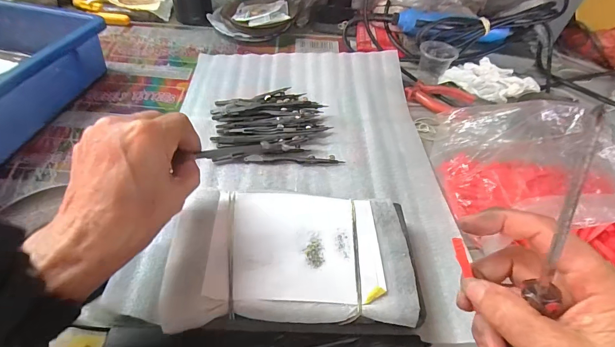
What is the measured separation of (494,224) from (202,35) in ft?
1.683

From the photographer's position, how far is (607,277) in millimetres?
175

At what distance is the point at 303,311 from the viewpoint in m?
0.239

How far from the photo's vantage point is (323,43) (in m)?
0.563

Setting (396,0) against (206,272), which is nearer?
(206,272)

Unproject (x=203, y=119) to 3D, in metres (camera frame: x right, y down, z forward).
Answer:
(-0.127, -0.066, 0.405)

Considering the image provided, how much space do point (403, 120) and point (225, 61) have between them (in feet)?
0.872

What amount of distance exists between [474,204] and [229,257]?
226 millimetres

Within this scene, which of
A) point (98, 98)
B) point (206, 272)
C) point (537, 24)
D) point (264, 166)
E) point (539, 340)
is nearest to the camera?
point (539, 340)

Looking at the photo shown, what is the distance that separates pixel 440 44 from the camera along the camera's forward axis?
0.495m

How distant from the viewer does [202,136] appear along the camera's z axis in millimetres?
388

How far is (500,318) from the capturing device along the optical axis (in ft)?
0.607

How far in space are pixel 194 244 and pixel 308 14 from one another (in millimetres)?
476

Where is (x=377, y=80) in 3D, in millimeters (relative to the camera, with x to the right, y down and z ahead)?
(97, -129, 480)

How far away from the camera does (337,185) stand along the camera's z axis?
358mm

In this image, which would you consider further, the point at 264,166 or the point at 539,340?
the point at 264,166

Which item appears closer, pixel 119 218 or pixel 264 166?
pixel 119 218

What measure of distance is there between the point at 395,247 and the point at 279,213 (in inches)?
3.87

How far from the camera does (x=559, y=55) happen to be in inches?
24.27

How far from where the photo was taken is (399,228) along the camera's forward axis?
29.4cm

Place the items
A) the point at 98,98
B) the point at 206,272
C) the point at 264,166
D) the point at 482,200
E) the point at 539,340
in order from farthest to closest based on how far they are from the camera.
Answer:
1. the point at 98,98
2. the point at 264,166
3. the point at 482,200
4. the point at 206,272
5. the point at 539,340

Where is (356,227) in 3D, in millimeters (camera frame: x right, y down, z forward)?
(41, 45, 289)

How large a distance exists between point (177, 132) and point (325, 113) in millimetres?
241
